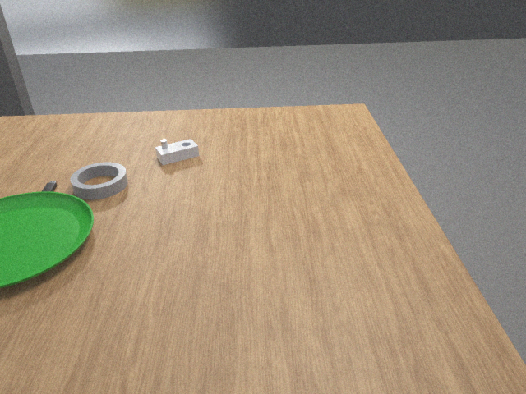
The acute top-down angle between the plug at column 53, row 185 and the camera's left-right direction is 86 degrees.
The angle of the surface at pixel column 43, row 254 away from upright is 90 degrees.
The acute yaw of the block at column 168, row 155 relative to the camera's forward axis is 62 degrees.
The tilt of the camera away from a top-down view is 58 degrees.
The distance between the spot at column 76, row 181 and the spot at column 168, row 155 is 18.8 cm.
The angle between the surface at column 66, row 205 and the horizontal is 22 degrees.
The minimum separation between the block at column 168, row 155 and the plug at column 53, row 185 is 20.3 cm.
